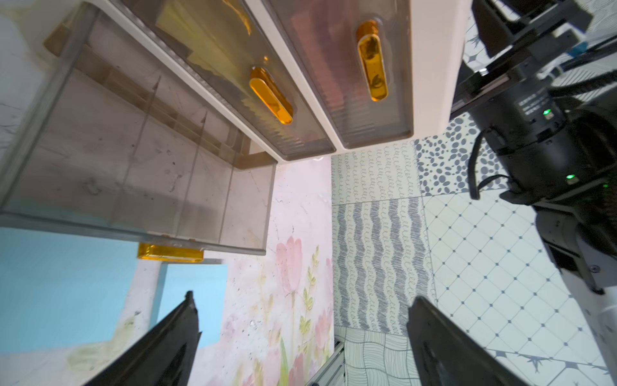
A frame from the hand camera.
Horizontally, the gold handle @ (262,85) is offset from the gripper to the left.
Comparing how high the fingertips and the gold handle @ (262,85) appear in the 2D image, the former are lower.
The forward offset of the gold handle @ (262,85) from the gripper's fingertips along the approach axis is 10.9 centimeters.
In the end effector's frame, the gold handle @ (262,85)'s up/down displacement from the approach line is 7.9 centimeters up.
